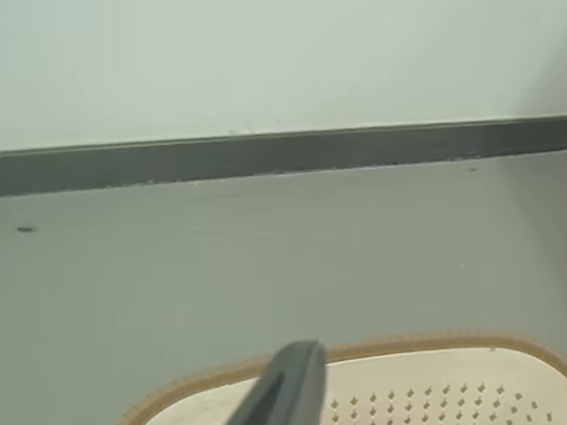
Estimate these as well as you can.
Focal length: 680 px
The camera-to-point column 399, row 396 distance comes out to 42.9 cm.
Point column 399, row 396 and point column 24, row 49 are 43.8 cm apart.
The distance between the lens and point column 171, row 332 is 60.4 cm.
